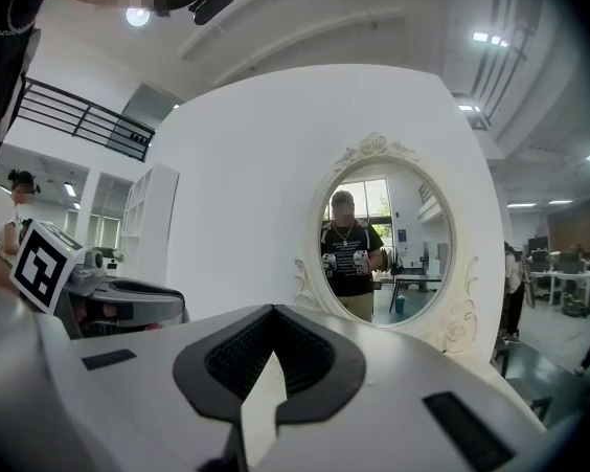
How much larger is the depth of point (138, 276) than that of point (338, 108), in centimeters? Answer in a sentence. Answer: The gap is 24.6 centimeters.
From where this photo was taken, how far away is point (346, 300), in centimeters? Tell me briefly. Answer: 53.1 centimeters from the camera.
Which is the more distant of point (328, 167) and point (185, 182)? Tell me briefly. Answer: Farther: point (185, 182)
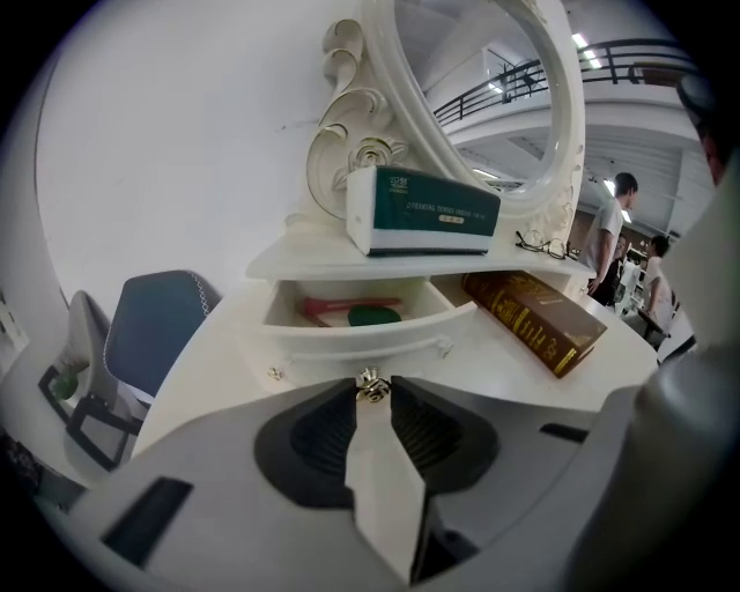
How much larger is the depth of point (389, 143) than that of point (468, 400), in centimeters? Answer in a sentence. Answer: The gap is 12.7 centimeters.
From where this photo was taken, how far away is point (445, 211), in centimeters? Tell me briefly. Answer: 15.0 centimeters from the camera.
Which is the more distant of point (230, 228) and point (207, 287)? Tell me briefly. Answer: Farther: point (207, 287)
